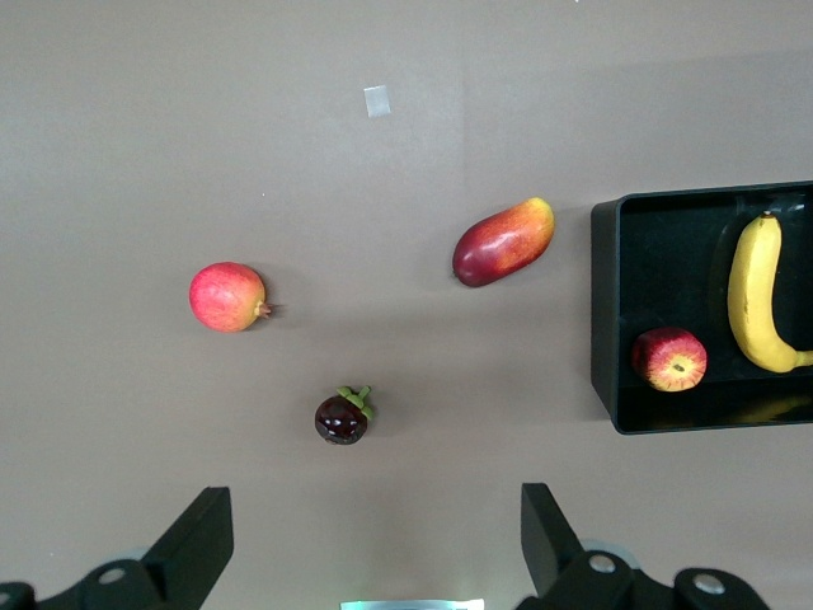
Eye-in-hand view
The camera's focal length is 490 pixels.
The box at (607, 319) lies to the gripper's right.
The approach depth from the fingertips to the box is about 0.341 meters.
